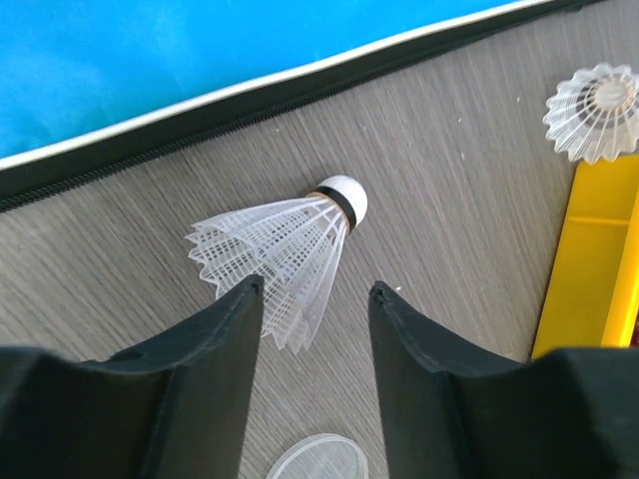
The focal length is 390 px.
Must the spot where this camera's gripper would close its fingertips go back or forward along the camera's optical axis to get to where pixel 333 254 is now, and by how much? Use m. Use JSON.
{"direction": "forward", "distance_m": 0.020}

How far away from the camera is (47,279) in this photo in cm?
14.4

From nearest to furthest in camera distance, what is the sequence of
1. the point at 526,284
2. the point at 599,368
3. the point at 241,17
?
the point at 599,368, the point at 241,17, the point at 526,284

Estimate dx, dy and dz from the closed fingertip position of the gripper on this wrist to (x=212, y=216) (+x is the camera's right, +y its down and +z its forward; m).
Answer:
(-0.045, -0.028, 0.021)

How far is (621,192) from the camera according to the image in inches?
10.24

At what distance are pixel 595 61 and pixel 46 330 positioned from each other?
385mm

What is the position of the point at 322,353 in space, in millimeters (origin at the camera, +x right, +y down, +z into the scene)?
(1, 61, 210)

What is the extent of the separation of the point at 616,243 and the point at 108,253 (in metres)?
0.298

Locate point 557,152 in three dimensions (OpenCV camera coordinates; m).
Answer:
(0.175, -0.064, 0.287)

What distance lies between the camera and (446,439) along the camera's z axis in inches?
2.42

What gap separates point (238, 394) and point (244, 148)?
10.6 centimetres

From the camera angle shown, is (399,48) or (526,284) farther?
(526,284)

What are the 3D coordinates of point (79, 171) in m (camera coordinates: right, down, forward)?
(-0.084, -0.024, 0.135)

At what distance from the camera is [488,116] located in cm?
24.6

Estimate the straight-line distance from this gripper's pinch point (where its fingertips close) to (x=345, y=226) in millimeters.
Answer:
37

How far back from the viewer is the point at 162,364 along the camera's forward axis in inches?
2.60

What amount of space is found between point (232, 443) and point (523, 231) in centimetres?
25.4

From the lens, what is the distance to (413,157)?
0.725 ft

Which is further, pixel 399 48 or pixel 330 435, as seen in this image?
pixel 330 435

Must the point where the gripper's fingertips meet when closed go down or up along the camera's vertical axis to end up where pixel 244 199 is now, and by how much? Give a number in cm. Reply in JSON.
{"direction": "up", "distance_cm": 3.6}

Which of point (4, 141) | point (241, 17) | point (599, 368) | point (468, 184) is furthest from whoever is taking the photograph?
point (468, 184)

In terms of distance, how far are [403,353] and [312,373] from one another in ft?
0.433

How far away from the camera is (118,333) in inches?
6.25

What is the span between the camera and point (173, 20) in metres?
0.140

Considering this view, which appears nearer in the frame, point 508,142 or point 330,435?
point 330,435

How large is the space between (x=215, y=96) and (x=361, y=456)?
8.44 inches

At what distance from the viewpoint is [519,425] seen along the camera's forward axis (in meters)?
0.044
